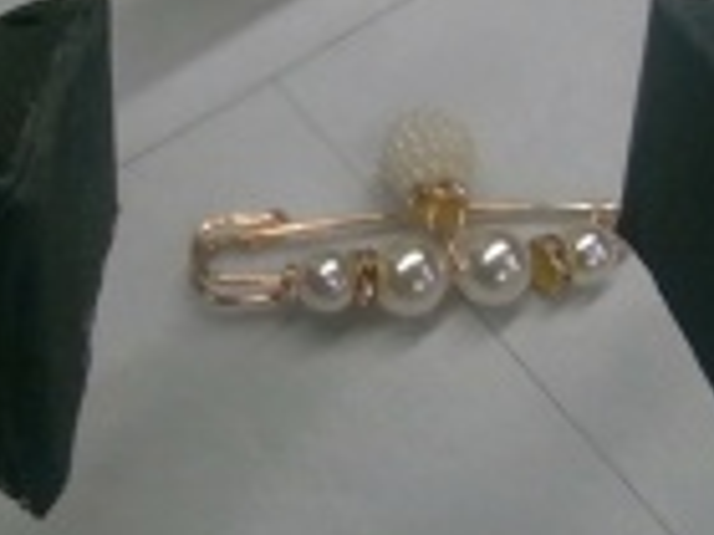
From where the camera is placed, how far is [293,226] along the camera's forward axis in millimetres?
138

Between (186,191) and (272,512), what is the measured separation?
4.2 cm

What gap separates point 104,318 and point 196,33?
1.72 inches

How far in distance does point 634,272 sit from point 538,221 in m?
0.014

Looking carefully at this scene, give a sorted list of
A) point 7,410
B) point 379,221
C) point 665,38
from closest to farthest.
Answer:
point 7,410
point 665,38
point 379,221

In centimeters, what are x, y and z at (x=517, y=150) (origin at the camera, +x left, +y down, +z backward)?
(-2.1, -1.6, -14.8)

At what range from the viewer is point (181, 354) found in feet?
0.432

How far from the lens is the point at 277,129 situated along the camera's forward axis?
0.146m

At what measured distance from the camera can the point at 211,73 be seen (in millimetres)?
149

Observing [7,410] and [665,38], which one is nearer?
[7,410]

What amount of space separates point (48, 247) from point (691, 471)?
0.272 ft

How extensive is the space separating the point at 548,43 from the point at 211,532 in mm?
82

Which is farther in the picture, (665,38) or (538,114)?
(538,114)

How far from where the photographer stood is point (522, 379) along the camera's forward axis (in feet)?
0.442

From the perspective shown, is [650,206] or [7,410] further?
[650,206]

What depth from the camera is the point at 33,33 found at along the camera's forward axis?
99mm

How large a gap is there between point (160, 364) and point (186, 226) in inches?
0.73

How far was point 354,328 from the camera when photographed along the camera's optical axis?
5.33 inches

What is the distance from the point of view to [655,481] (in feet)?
0.431

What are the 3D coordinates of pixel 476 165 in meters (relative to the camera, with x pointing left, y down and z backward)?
(-0.016, -0.014, -0.146)

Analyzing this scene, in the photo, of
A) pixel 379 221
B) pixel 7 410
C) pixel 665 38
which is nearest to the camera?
pixel 7 410

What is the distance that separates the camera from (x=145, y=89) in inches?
5.76

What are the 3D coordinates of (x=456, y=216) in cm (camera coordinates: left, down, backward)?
(-1.2, -0.6, -13.7)
